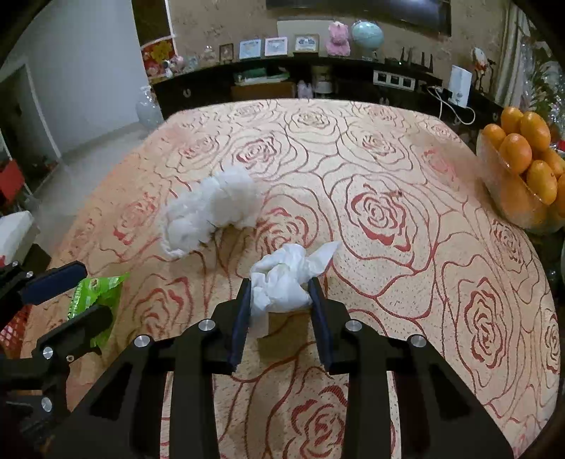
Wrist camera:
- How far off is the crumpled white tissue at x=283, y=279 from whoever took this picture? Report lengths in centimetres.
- 10.8 cm.
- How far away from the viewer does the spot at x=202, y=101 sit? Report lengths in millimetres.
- 1071 mm.
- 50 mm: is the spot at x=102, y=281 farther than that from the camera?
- Yes.
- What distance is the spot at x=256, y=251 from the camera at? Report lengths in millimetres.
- 166 mm.
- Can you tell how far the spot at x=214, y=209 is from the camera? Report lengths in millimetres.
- 150 mm.
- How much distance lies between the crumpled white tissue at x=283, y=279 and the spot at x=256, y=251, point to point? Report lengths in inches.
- 2.5 in.
